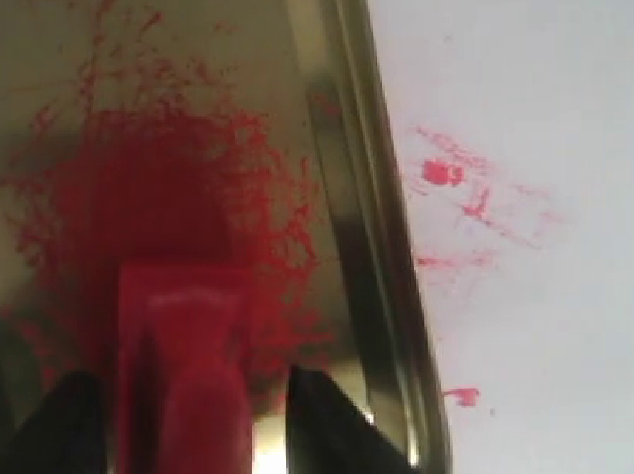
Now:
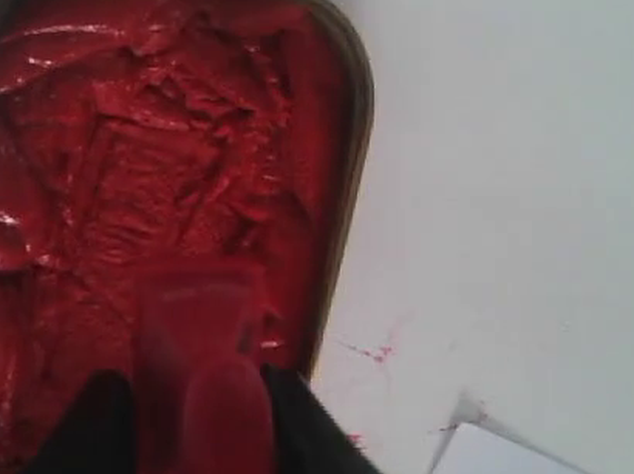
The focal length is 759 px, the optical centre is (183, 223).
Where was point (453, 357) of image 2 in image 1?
out of view
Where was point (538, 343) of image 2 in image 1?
out of view
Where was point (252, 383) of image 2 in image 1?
on the gripper
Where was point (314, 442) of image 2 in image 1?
on the gripper
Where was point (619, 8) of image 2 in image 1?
out of view
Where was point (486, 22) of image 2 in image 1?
out of view
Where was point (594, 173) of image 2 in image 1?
out of view
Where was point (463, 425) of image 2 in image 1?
out of view
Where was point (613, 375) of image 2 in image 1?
out of view
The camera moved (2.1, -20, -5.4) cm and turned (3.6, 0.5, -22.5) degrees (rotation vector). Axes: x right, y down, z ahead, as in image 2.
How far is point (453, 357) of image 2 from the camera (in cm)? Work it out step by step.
Same point in image 1: out of view, so can't triangulate
Depth ≈ 19.0 cm
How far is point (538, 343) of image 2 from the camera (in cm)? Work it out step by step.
Same point in image 1: out of view, so can't triangulate
Depth ≈ 19.1 cm
